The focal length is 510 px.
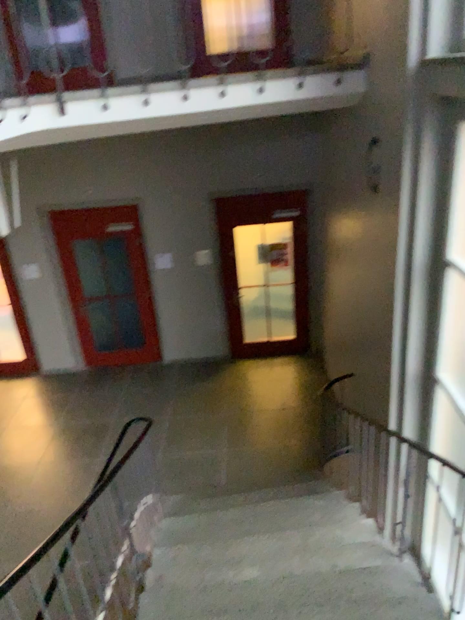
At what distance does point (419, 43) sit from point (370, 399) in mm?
2727

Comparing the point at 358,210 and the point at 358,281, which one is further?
the point at 358,281

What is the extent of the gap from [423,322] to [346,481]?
1.71m

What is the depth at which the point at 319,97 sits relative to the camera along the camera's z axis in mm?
3910

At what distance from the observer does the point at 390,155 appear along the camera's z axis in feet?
10.9

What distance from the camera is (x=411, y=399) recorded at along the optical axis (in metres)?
3.70

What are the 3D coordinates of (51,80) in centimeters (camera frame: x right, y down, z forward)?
(-115, -143, 327)

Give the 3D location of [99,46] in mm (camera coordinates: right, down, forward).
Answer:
(-846, -1646, 3275)

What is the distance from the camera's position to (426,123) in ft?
10.2

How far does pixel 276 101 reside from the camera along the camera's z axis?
12.8ft

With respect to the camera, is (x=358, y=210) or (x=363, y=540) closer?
(x=363, y=540)

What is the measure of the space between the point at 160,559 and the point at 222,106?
3275 millimetres

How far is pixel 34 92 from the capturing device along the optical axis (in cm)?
325

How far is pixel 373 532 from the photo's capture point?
3.54 metres

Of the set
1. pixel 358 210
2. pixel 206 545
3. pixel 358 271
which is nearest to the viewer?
pixel 206 545

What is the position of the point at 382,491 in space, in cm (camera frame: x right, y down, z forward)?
(114, 142, 387)

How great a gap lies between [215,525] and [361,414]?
1.48 meters

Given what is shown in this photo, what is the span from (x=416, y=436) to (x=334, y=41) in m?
2.93

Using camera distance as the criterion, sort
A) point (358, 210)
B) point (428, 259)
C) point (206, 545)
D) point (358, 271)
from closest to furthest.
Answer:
point (428, 259) → point (206, 545) → point (358, 210) → point (358, 271)

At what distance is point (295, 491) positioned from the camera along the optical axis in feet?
15.2

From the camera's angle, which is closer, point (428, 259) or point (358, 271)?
point (428, 259)

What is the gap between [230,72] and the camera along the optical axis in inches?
143

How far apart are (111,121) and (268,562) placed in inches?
122
